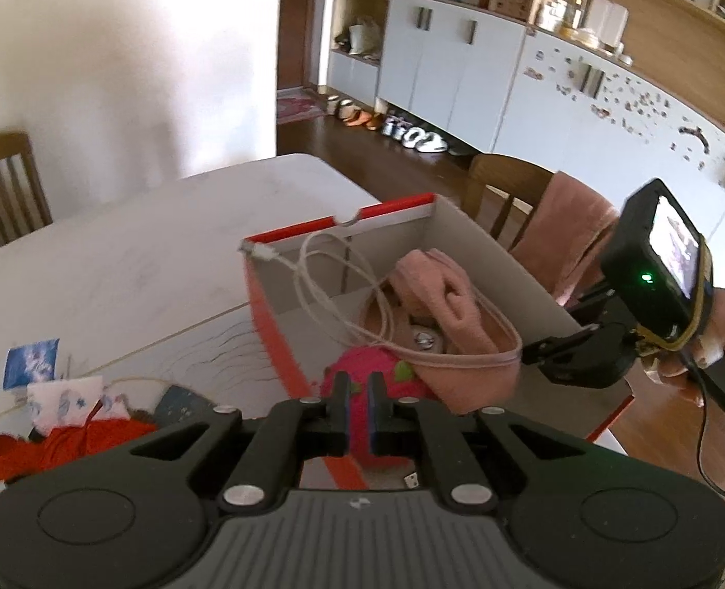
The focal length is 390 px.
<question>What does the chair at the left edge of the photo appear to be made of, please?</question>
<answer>Wood</answer>
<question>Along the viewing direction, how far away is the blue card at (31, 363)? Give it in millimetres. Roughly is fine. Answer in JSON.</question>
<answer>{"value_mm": 269}</answer>
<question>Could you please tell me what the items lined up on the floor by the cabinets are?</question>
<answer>Shoes</answer>
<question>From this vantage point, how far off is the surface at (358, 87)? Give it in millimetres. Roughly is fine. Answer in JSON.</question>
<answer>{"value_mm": 2550}</answer>
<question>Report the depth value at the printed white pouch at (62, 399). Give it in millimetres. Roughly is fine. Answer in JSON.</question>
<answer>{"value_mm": 243}</answer>
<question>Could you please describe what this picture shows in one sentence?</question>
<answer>A black gripper is over a table with an open red-edged box holding pink fabric items and a white cable, while a hand holds another device at the right and white cabinets and shoes are in the background.</answer>
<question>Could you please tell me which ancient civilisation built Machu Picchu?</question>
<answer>Machu Picchu was built by the Inca civilisation.</answer>
